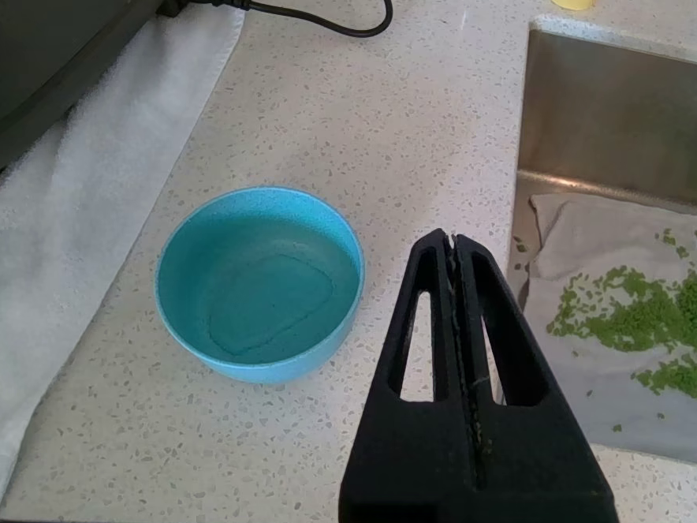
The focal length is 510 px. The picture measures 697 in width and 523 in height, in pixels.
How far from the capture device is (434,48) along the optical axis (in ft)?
1.484

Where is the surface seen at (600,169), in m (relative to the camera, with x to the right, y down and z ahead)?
(0.313, -0.114, 0.605)

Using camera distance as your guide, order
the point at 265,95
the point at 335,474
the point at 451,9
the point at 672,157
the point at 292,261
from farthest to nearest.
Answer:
the point at 672,157 > the point at 451,9 > the point at 265,95 > the point at 292,261 > the point at 335,474

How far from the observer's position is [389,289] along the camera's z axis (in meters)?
0.333

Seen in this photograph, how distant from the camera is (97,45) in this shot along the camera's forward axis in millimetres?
361

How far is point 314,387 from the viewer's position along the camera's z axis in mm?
309

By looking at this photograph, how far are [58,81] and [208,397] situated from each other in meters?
0.219

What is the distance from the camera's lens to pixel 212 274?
317 millimetres

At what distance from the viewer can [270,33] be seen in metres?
0.455

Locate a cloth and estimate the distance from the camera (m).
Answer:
(684,395), 0.496 m

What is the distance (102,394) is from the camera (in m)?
0.317

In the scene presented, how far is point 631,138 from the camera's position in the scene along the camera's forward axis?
56.0 cm

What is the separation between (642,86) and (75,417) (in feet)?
1.895

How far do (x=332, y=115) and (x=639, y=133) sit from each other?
0.375m

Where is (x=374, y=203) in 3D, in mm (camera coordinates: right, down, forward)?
(20, -41, 365)

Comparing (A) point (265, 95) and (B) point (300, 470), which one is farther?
(A) point (265, 95)

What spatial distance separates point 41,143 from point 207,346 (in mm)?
202
